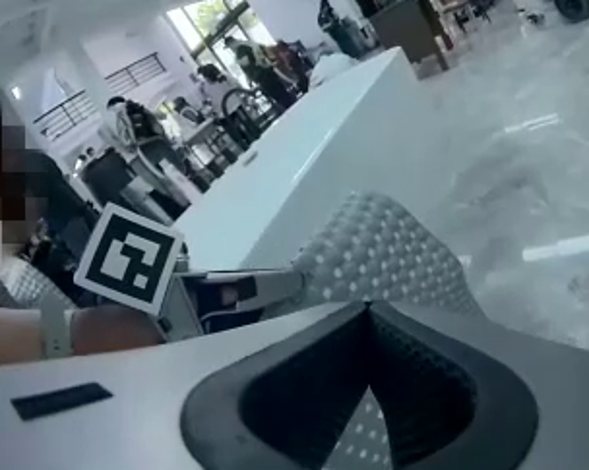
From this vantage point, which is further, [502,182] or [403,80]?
[403,80]

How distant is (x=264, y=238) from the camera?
2.018 feet

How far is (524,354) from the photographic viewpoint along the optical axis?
6.1 centimetres

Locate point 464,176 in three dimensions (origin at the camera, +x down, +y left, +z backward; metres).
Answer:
(-0.228, -0.729, -1.102)

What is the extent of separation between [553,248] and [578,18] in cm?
220.4

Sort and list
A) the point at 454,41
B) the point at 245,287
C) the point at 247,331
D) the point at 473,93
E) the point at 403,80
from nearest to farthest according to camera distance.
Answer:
the point at 247,331, the point at 245,287, the point at 403,80, the point at 473,93, the point at 454,41

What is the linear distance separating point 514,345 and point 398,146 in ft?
3.527

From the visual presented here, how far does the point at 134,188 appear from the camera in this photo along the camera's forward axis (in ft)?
10.049

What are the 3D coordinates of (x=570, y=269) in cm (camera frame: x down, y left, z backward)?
(14.7, -72.1, -58.1)

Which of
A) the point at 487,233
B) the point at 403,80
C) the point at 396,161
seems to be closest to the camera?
the point at 487,233

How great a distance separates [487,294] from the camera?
741 millimetres

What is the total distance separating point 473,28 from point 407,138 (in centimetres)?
287.5

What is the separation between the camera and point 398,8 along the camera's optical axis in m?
1.803

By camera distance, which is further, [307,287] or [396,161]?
[396,161]

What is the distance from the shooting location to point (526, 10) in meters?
1.791

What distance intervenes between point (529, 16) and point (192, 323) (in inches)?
122.59

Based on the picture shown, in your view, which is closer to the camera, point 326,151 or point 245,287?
point 245,287

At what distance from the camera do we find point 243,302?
0.892 ft

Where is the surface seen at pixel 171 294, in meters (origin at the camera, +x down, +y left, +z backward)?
(0.048, 0.094, -0.234)

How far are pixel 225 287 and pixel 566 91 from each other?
1.671 m

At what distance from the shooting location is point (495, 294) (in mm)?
722

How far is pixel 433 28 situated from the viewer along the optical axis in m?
1.858

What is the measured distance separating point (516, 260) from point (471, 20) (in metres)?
3.678
